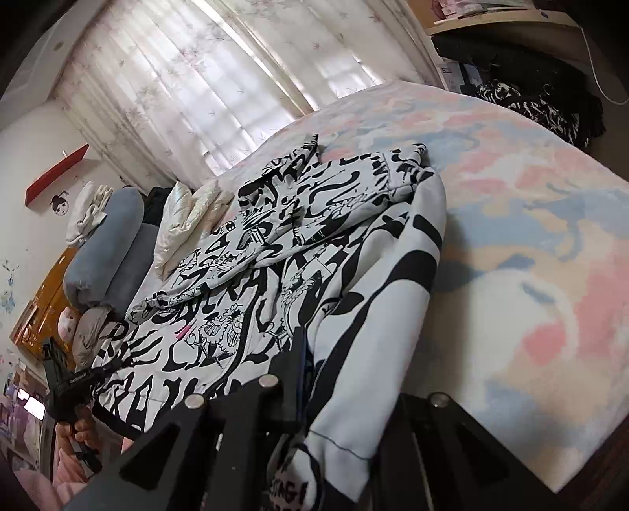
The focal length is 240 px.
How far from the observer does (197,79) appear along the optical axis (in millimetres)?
1044

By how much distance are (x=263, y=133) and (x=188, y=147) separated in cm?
56.4

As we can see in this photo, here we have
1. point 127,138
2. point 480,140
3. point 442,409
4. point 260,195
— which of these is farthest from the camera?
point 127,138

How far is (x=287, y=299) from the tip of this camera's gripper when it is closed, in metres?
0.169

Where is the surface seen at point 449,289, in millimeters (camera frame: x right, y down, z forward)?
(121, 18, 193)

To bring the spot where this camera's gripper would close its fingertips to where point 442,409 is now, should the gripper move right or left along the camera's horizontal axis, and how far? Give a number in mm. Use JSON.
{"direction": "right", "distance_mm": 43}

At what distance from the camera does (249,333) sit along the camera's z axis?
289 millimetres

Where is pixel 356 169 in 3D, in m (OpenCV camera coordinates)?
(0.074, -0.179, 0.401)

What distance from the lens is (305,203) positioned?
42.6 centimetres

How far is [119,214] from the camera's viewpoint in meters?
0.891

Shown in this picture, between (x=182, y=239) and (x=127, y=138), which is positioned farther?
(x=127, y=138)

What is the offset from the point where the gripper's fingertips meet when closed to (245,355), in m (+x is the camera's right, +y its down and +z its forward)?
(-0.084, 0.066, 0.138)

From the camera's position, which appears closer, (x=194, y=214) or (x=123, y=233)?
(x=194, y=214)

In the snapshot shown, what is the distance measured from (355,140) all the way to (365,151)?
0.103 metres

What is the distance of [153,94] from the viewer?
1.037m

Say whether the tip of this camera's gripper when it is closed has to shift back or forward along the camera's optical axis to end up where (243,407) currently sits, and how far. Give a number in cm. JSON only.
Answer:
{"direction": "back", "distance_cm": 6.1}

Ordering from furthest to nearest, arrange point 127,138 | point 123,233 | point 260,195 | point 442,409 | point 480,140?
1. point 127,138
2. point 123,233
3. point 260,195
4. point 480,140
5. point 442,409

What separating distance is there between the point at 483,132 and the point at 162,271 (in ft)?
3.178

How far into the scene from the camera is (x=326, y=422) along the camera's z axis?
0.068 m

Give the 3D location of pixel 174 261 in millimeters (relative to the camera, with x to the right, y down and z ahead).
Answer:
(-465, -28, 701)

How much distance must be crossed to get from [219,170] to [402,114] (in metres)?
1.466

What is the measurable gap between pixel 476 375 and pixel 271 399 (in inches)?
5.76

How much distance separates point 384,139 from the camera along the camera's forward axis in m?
0.487

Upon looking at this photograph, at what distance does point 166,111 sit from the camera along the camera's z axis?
115.3cm

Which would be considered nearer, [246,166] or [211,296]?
[211,296]

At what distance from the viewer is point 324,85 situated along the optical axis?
1174 mm

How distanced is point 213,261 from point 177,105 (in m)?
1.471
